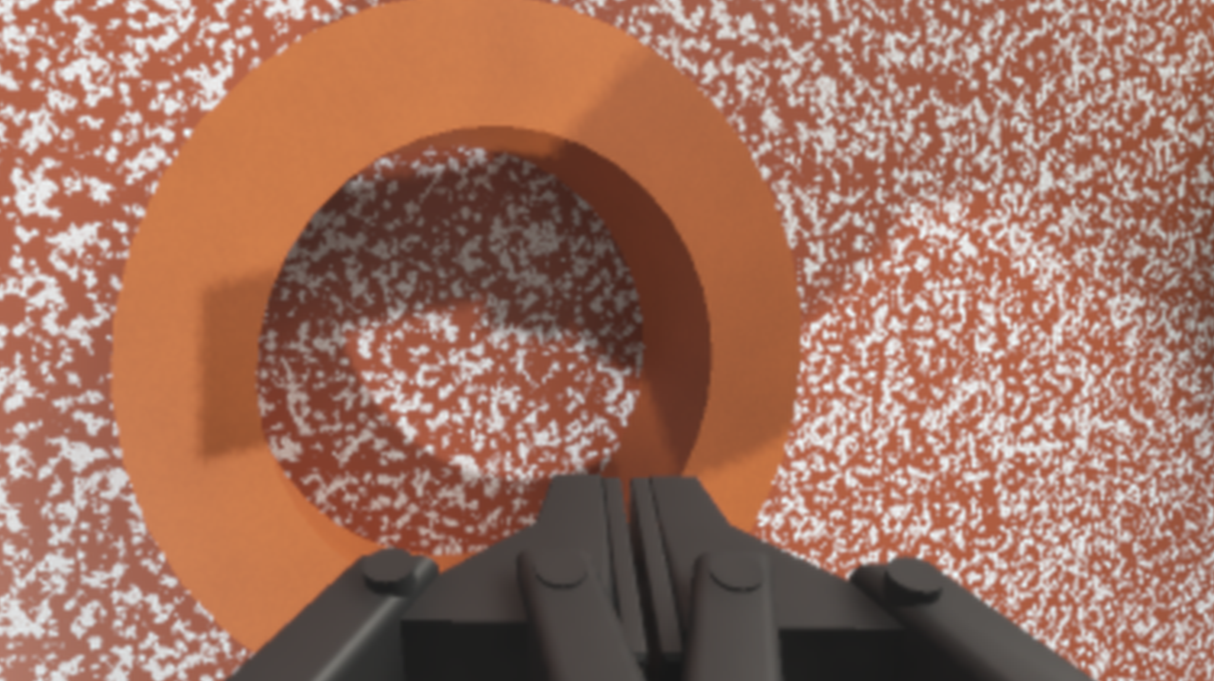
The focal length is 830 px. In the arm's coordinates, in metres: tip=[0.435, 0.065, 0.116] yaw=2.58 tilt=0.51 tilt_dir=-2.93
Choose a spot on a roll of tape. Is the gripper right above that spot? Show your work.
Roll of tape: at (372, 104)
Spot straight below the gripper: (458, 443)
Offset right in the picture ≈ -0.020 m
Offset up in the picture ≈ 0.056 m
Picture right, in the arm's axes = (cos(yaw), sin(yaw)) = (cos(2.58), sin(2.58)) = (-0.846, 0.533)
Picture up, in the arm's axes = (-sin(yaw), cos(yaw)) = (-0.533, -0.846)
Move = offset right · picture right + offset up · picture up = -0.020 · (-0.846, 0.533) + 0.056 · (-0.533, -0.846) = (-0.013, -0.058) m
Target = tip + move = (0.435, 0.065) + (-0.013, -0.058) = (0.422, 0.007) m
Length of the move = √((-0.013)² + (-0.058)²) = 0.059 m
Lined up (within 0.02 m)? 0.059 ≥ 0.02, so no
